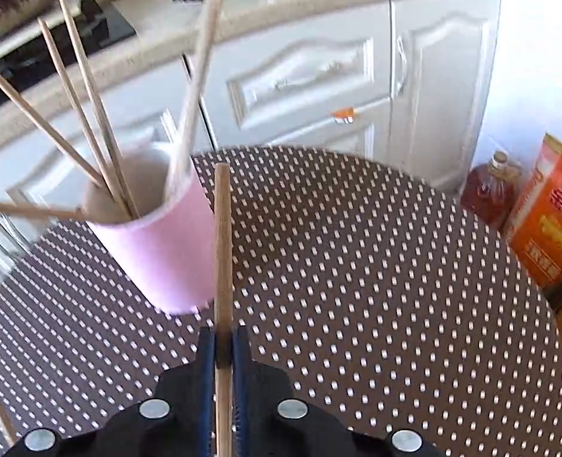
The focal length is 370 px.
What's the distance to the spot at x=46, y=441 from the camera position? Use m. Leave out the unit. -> 0.057
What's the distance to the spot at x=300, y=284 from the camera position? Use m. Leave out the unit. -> 0.291
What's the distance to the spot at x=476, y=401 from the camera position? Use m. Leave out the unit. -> 0.215
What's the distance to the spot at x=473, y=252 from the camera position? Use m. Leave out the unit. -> 0.289
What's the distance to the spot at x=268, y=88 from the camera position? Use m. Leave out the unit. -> 0.598
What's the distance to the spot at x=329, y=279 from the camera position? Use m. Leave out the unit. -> 0.291
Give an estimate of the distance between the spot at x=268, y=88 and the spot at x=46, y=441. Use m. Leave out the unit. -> 0.612
